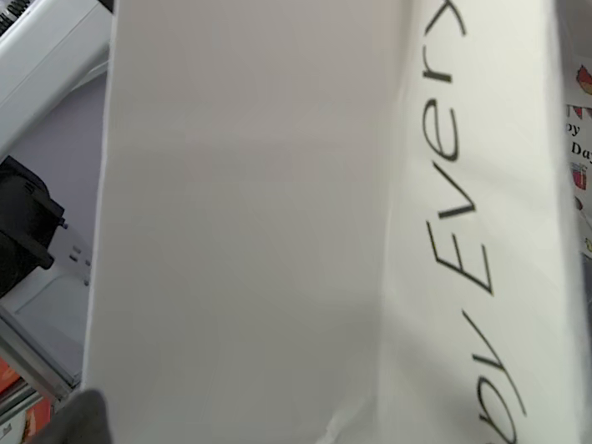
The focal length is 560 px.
Q1. I want to know how far the point at column 73, row 438 is from the point at column 56, row 306. In m, please. Format: JSON
A1. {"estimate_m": 0.399}

Q2. Need to know if the point at column 64, row 32 is further from the camera than the point at column 56, row 306. Format: JSON
A2. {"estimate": false}

Q3. Determine whether the point at column 4, row 23 or the point at column 73, row 438 is closer to the camera. Format: JSON
A3. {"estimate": "point at column 73, row 438"}

Q4. 0.45 metres — is the point at column 2, row 378 closer than that to the camera? Format: JSON
A4. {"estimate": false}

Q5. Need depth of the point at column 60, row 438 from the camera. In m, please. Format: JSON
A5. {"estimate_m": 0.097}

Q6. If I drew a straight line from the point at column 4, row 23 to the point at column 2, row 378, how long would it be? In m, please. Format: JSON
A6. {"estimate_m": 0.801}

Q7. What distance separates the point at column 60, row 438 from the point at column 64, row 32? In m, please. Format: JSON
A7. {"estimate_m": 0.306}

